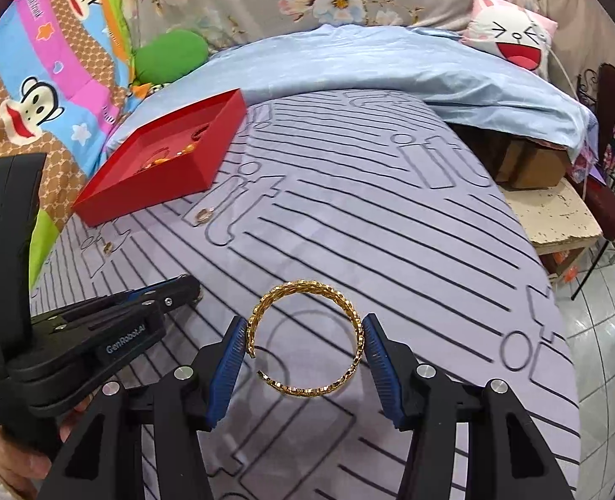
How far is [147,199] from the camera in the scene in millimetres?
272

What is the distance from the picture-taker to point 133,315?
87 millimetres

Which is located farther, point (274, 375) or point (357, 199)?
point (357, 199)

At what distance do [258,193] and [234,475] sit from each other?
23.5cm

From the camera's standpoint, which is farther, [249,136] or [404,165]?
[249,136]

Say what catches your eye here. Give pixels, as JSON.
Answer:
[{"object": "stool", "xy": [556, 215]}, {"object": "gold open bangle", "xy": [304, 337]}, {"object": "tiled floor", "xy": [606, 332]}]

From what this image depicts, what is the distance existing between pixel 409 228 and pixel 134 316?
0.603 ft

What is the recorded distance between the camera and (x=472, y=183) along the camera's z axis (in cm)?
20.6

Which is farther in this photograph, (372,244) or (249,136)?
(249,136)

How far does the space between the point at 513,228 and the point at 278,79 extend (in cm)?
46.2

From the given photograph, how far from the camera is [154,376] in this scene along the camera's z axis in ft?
0.492

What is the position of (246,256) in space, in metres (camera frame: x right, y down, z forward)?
(-0.048, 0.005, 0.202)

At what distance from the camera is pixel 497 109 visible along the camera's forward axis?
0.363 m

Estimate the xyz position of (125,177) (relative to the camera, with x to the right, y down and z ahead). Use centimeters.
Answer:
(-32.7, -13.4, 37.5)

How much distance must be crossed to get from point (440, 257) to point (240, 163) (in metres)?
0.240

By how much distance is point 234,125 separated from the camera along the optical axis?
349 mm

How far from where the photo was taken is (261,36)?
890 millimetres

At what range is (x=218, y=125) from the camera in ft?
0.960
